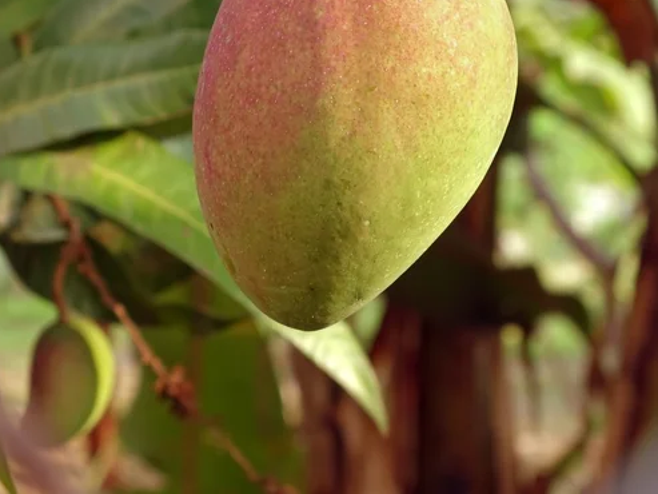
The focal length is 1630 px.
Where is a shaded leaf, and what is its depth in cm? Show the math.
Location: (183, 232)
Endpoints: (42, 152), (386, 417)
Span in pixels = sqrt((386 - 42)**2 + (417 - 152)**2) = 434 px
Real span ~ 13.0 cm
Depth = focal length * real span / span in pixels = 1630 * 13.0 / 434 = 48.8 cm
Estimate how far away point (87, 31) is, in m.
0.555
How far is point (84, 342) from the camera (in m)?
0.542
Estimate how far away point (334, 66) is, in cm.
35.3
